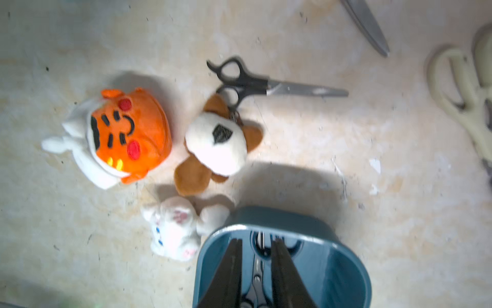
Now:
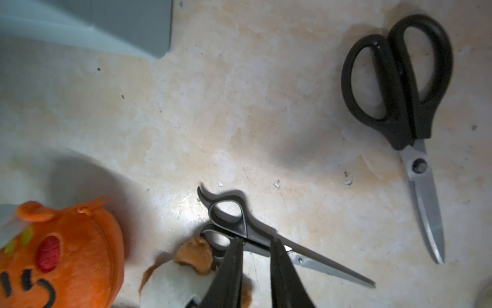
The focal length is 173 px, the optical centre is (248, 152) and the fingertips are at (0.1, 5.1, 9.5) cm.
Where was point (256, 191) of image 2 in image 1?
[245, 51]
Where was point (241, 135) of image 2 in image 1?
[225, 15]
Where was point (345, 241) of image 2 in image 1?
[316, 65]
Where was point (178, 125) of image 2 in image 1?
[185, 25]
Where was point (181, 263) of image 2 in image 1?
[206, 111]
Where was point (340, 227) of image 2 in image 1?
[310, 56]
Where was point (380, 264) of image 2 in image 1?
[347, 75]
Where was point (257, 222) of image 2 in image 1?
[253, 75]
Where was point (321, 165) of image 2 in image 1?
[284, 14]
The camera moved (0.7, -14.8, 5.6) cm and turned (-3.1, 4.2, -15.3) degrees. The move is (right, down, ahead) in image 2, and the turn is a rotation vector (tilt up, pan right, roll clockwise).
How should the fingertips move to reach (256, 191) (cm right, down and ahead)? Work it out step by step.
Match in image 1: (245, 51)
Lens distortion: small, but non-square pixels can throw off triangulation
Estimated depth ≈ 14.0 cm
Right of the camera ≈ 0.6 cm
Down from the camera ≈ 2.9 cm
From the fingertips = (right, down, depth) − fingertips = (0.6, 2.9, 14.0) − (0.1, 5.1, 9.5) = (0.5, -2.2, 4.5) cm
Would closing now pinch that exact spot? no
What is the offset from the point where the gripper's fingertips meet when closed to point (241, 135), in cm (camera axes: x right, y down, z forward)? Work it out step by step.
Match in image 1: (225, 15)
Lens distortion: small, but non-square pixels can throw off triangulation
Estimated depth ≈ 13.3 cm
Right of the camera = (x − centre x) × depth / focal length = (241 − 248) × 13.3 / 173 = -0.5 cm
Down from the camera = (y − centre y) × depth / focal length = (135 − 152) × 13.3 / 173 = -1.3 cm
From the fingertips = (right, down, depth) − fingertips = (-0.5, -1.3, 13.3) − (0.1, 5.1, 9.5) = (-0.6, -6.4, 3.8) cm
Would closing now pinch that exact spot? no
